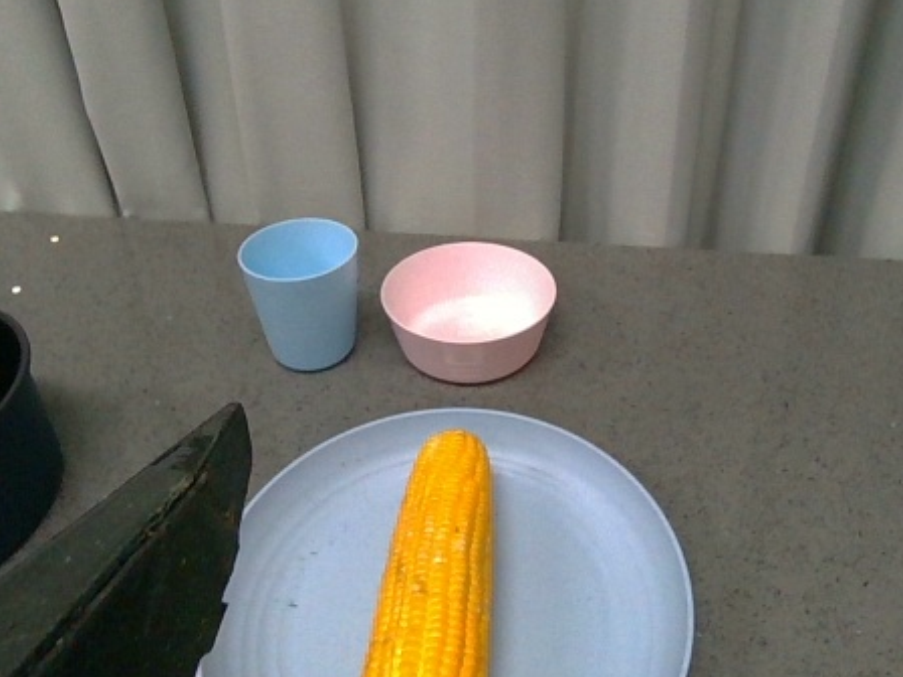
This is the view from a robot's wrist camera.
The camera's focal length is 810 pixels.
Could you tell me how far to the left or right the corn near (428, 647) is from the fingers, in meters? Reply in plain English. It's 0.036 m left.
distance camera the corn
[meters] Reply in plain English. Somewhere near 0.319 m.
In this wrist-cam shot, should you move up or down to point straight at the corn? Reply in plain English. I'd say down.
